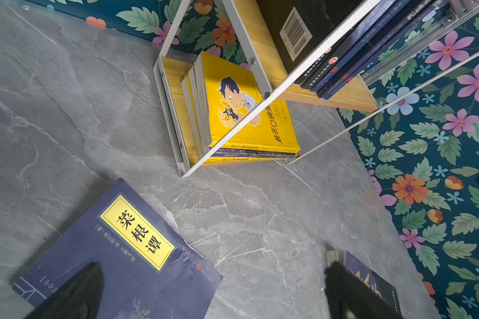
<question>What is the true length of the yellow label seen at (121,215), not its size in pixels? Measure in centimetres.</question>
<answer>9.1 centimetres</answer>
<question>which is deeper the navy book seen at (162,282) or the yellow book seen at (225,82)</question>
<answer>The yellow book</answer>
